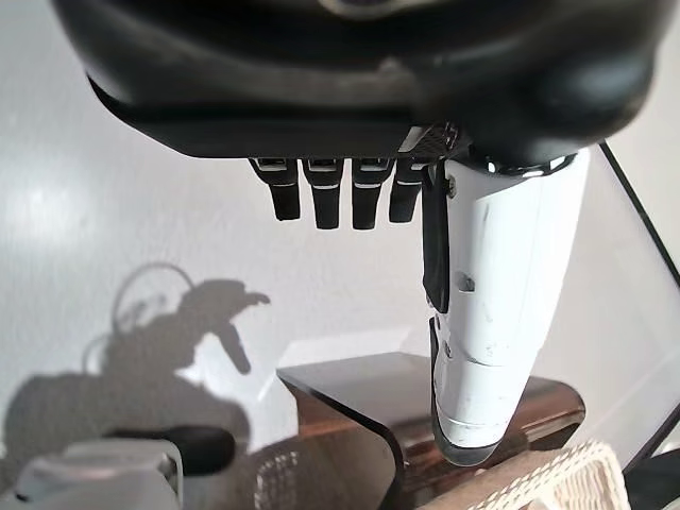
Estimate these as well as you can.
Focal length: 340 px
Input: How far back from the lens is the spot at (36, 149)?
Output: 22.9 inches
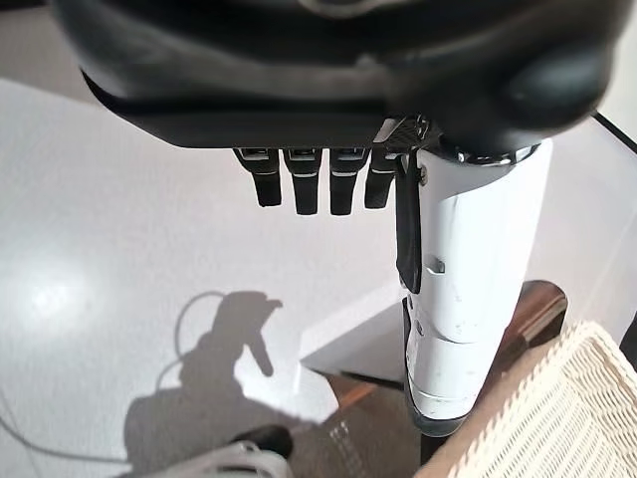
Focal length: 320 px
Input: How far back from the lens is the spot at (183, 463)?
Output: 22.0 inches
